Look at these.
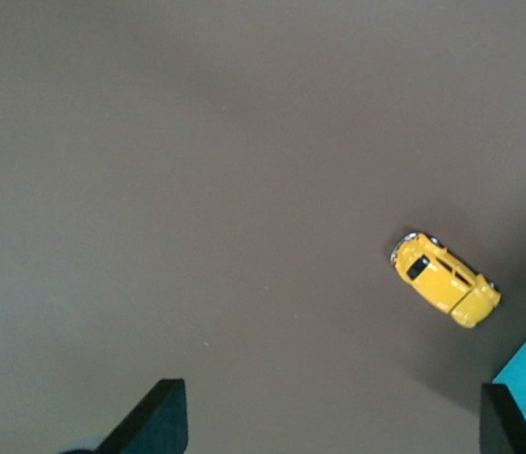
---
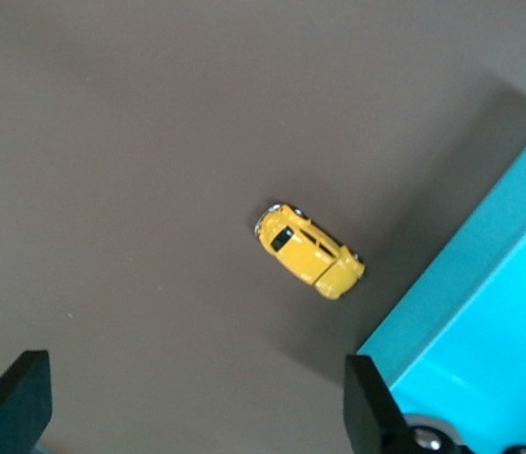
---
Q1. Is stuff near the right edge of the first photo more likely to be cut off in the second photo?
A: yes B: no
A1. B

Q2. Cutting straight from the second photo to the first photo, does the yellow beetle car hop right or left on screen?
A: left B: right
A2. B

